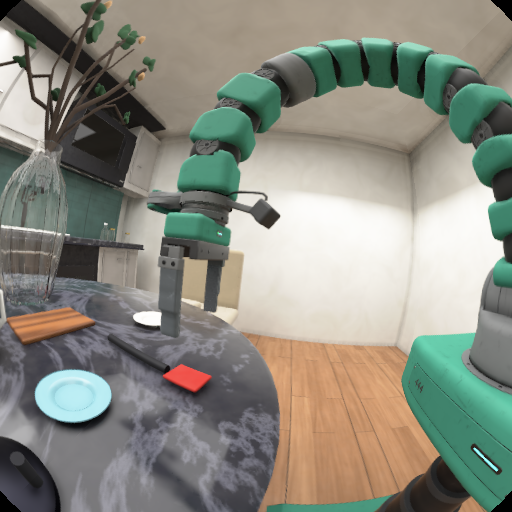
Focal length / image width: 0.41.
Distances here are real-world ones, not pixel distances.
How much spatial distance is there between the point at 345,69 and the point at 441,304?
7.249 feet

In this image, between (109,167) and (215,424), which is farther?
(109,167)

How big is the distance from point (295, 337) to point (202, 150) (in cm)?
247.1

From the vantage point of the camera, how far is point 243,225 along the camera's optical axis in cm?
250.0

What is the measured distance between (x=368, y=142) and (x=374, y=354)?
267.1 cm

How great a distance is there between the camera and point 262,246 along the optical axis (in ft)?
8.064

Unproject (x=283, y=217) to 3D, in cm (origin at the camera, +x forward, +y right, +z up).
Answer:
(242.6, 32.4, 45.4)

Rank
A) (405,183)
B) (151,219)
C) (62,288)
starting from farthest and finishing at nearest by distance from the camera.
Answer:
(151,219) → (405,183) → (62,288)

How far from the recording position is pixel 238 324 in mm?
2482

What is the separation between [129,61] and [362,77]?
226.5 centimetres

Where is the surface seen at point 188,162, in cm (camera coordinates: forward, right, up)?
(23.0, -8.3, 11.5)

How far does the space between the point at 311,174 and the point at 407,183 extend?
135.5cm

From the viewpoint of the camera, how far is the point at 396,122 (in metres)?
1.658

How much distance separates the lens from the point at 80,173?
1.562 m

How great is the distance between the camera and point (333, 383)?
1.401 meters

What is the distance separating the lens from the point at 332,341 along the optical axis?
7.522 feet

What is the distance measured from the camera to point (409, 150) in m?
2.079

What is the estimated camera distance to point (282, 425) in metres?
0.921

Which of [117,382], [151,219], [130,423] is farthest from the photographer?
[151,219]

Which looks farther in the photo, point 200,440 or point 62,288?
point 62,288

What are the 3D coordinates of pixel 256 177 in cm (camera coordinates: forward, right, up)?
(249.0, 0.6, 98.0)

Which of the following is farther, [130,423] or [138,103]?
[138,103]

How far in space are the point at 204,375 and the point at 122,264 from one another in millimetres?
2354
